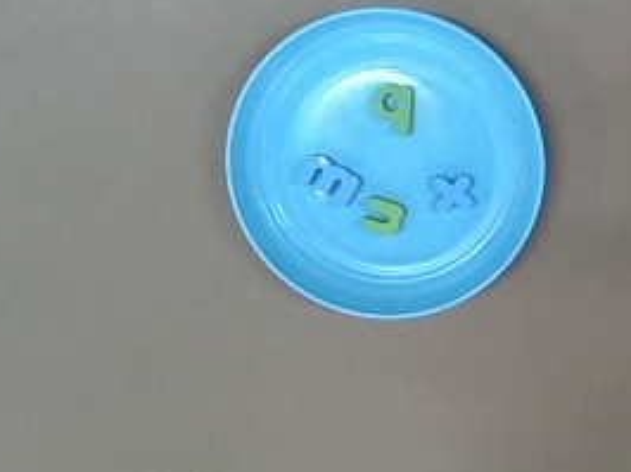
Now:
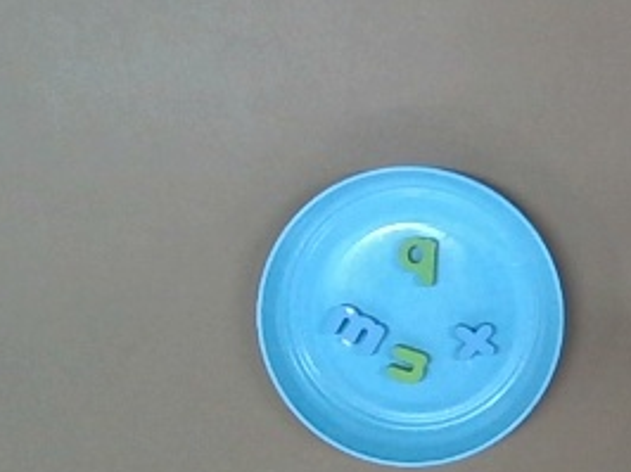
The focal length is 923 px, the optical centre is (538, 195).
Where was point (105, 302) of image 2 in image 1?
[65, 150]
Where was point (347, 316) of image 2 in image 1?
[320, 166]
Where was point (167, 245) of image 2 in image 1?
[128, 91]
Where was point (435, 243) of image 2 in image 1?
[411, 90]
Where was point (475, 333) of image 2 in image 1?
[453, 184]
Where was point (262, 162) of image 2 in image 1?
[226, 3]
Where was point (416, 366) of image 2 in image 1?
[392, 218]
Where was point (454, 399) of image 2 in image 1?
[431, 252]
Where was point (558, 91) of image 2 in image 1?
out of view
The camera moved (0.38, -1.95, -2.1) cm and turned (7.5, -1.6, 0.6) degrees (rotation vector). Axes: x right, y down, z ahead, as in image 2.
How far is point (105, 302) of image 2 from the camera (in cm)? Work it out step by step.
Match in image 1: (65, 150)
Lens distortion: small
Corrected for the turn = (65, 150) rotated by (-7.5, 1.6, -0.6) degrees = (96, 276)
Shift in y = 276 - 302 = -26 px
Pixels from centre = 276 - 195 = 81 px
Depth = (focal length × move down - pixels from centre × move ahead) / shift = (923 × (-1.95) - 81 × (-2.1)) / (-26) = (-1799.85 - (-170.1)) / (-26) = -1629.75 / (-26) = 62.7 cm
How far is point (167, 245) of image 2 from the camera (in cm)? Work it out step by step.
Match in image 1: (128, 91)
Lens distortion: small
Corrected for the turn = (128, 91) rotated by (-7.5, 1.6, -0.6) degrees = (160, 217)
Shift in y = 217 - 245 = -28 px
Pixels from centre = 217 - 195 = 22 px
Depth = (focal length × move down - pixels from centre × move ahead) / shift = (923 × (-1.95) - 22 × (-2.1)) / (-28) = (-1799.85 - (-46.2)) / (-28) = -1753.65 / (-28) = 62.6 cm
